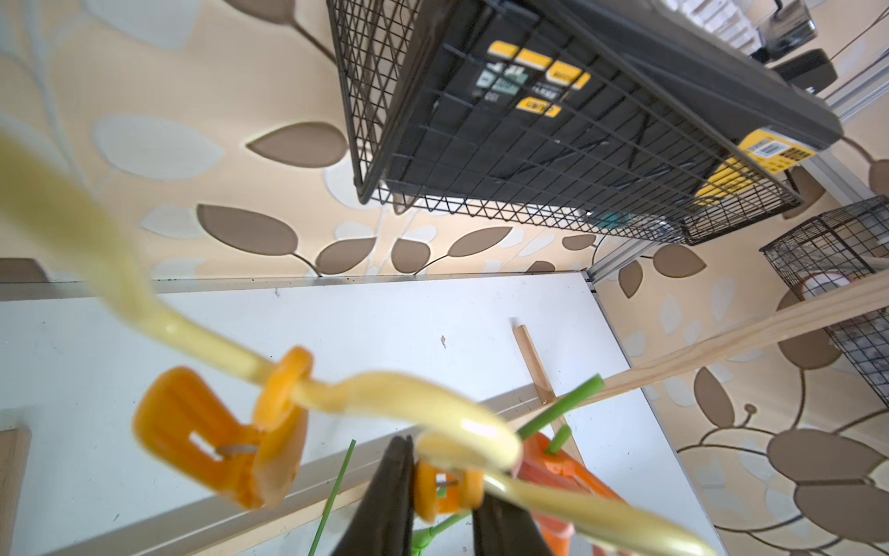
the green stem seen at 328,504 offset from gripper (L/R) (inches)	left: 5
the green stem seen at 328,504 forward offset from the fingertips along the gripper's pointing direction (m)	0.13
